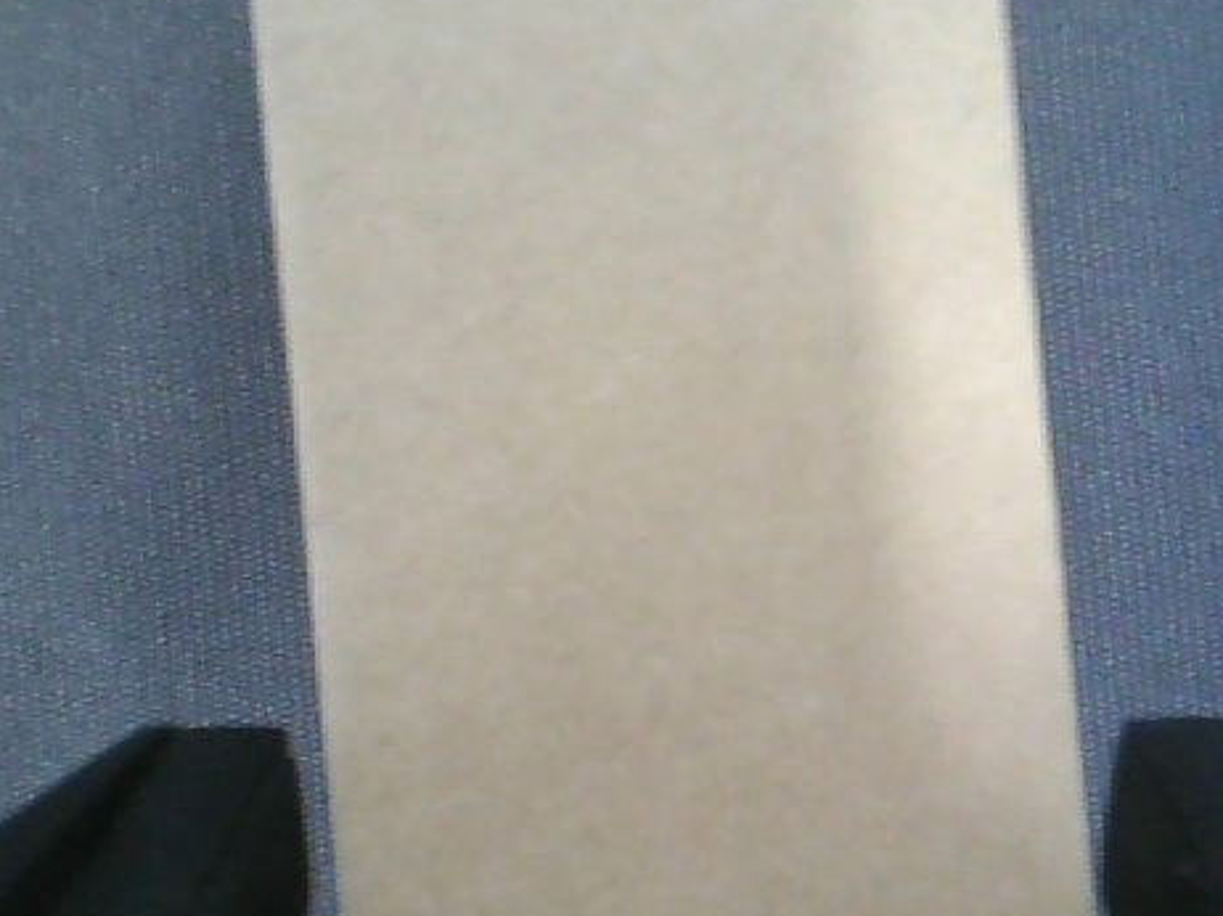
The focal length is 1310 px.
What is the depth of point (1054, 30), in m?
0.24
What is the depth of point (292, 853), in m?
0.10
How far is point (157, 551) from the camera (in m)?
0.24
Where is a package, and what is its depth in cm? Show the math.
Position in the image: (665, 385)
Endpoints: (306, 526), (1049, 452)
Span in the image = √((1049 - 306)² + (526 - 452)²) = 747 px
Real span ≈ 5.6 cm
Depth = focal length × real span / span in the image = 1310 × 5.6 / 747 = 9.8 cm
